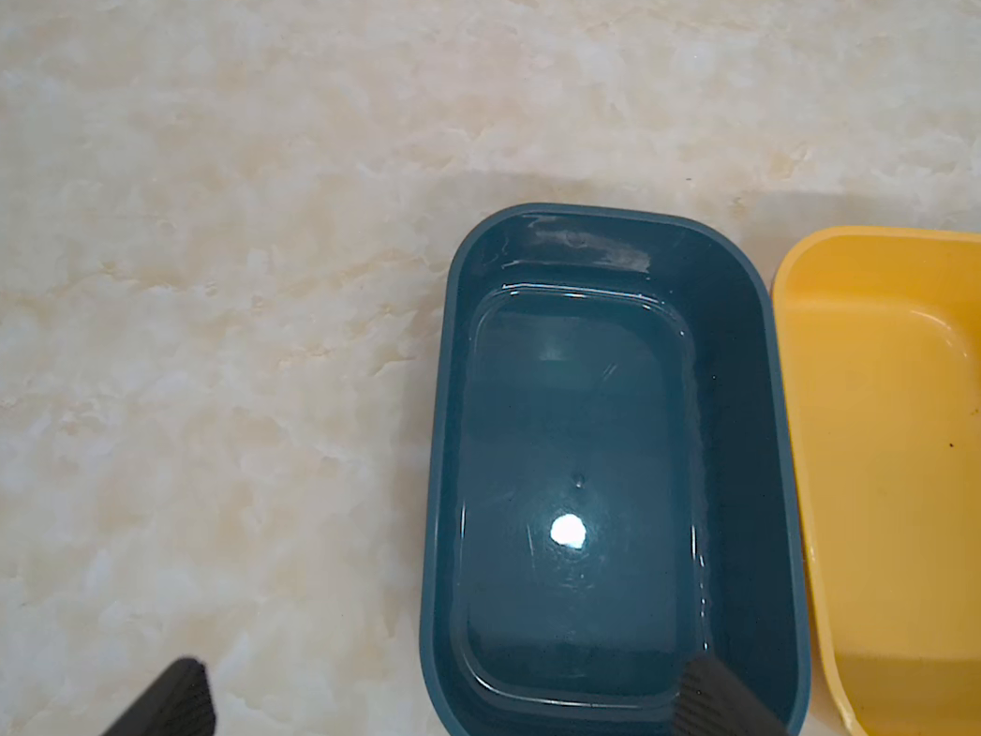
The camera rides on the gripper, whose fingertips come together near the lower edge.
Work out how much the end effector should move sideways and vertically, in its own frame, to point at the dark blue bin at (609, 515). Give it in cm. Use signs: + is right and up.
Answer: (+8.6, -14.4)
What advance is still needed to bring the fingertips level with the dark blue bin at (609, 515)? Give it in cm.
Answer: 20.1
